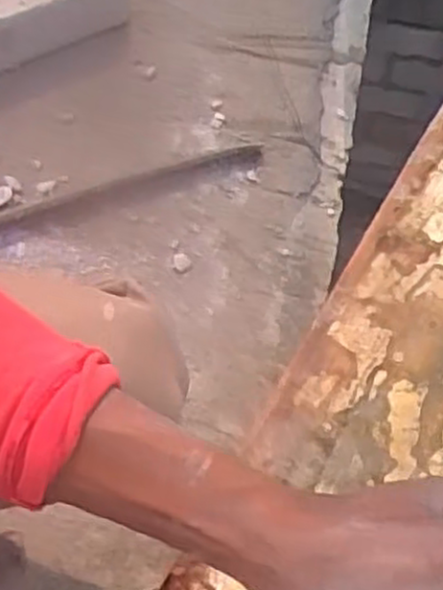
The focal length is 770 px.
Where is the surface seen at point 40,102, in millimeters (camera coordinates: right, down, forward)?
(-211, -226, 900)

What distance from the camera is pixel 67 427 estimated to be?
0.365m

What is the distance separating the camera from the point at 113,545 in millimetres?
704

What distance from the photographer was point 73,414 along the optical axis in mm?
366

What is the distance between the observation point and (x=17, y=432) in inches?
14.33

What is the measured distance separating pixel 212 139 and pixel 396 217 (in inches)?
12.61

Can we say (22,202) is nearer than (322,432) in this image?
No

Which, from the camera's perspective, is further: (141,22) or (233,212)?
(141,22)

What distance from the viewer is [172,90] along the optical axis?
919 mm

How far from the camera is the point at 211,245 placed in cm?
83.6

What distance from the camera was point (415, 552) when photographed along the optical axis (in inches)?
13.22

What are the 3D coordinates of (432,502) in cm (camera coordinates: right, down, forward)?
(9.9, 9.8, 35.8)

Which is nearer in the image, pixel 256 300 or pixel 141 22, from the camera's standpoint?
pixel 256 300

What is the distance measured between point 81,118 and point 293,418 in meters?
0.483

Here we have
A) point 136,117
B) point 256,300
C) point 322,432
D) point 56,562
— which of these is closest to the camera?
point 322,432

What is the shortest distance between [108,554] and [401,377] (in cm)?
31.8

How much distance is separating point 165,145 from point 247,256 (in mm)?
170

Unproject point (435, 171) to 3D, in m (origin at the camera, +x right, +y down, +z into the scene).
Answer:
(0.180, -0.104, 0.640)

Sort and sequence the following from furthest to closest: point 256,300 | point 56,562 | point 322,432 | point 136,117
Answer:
point 136,117
point 256,300
point 56,562
point 322,432

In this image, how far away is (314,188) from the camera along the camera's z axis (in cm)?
86.5

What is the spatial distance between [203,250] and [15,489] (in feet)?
1.609

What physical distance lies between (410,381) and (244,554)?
0.908ft

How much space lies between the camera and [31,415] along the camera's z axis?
364mm
